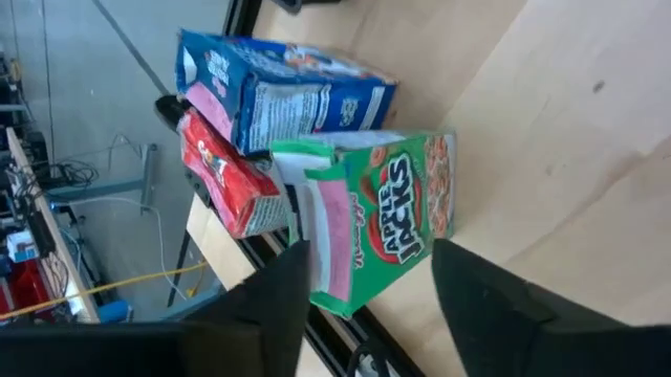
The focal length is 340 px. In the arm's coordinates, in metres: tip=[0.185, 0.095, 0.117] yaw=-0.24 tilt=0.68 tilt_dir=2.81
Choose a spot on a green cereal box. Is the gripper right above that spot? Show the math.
Green cereal box: at (383, 160)
Spot straight below the gripper: (492, 174)
Error right in the image ≈ -0.019 m
Error up in the image ≈ 0.022 m
Image right, in the arm's axes = (cos(yaw), sin(yaw)) = (cos(-0.24), sin(-0.24)) = (0.971, -0.238)
Image up, in the arm's axes = (-sin(yaw), cos(yaw)) = (0.238, 0.971)
Move = error right × image right + error up × image up = -0.019 × (0.971, -0.238) + 0.022 × (0.238, 0.971) = (-0.013, 0.026) m
New position = tip + move = (0.185, 0.095) + (-0.013, 0.026) = (0.172, 0.121) m
Length of the move = √((-0.013)² + 0.026²) = 0.029 m
Lined up (within 0.02 m)? 0.029 ≥ 0.02, so no
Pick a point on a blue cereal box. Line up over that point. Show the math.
Blue cereal box: at (274, 90)
Spot straight below the gripper: (492, 174)
Error right in the image ≈ -0.083 m
Error up in the image ≈ 0.050 m
Image right, in the arm's axes = (cos(yaw), sin(yaw)) = (cos(-0.24), sin(-0.24)) = (0.971, -0.238)
Image up, in the arm's axes = (-sin(yaw), cos(yaw)) = (0.238, 0.971)
Move = error right × image right + error up × image up = -0.083 × (0.971, -0.238) + 0.050 × (0.238, 0.971) = (-0.069, 0.068) m
New position = tip + move = (0.185, 0.095) + (-0.069, 0.068) = (0.116, 0.163) m
Length of the move = √((-0.069)² + 0.068²) = 0.097 m
Lined up before moving (within 0.02 m)? 0.097 ≥ 0.02, so no
